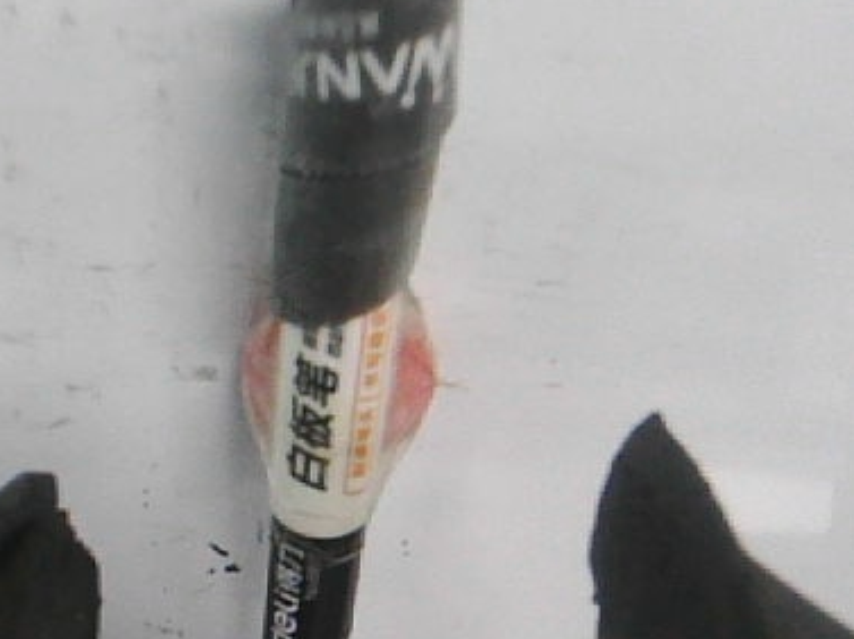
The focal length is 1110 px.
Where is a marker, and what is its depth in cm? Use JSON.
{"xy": [338, 352], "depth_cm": 15.4}
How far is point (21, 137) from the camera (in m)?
0.168
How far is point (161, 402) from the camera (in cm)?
18.8
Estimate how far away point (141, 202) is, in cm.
17.1
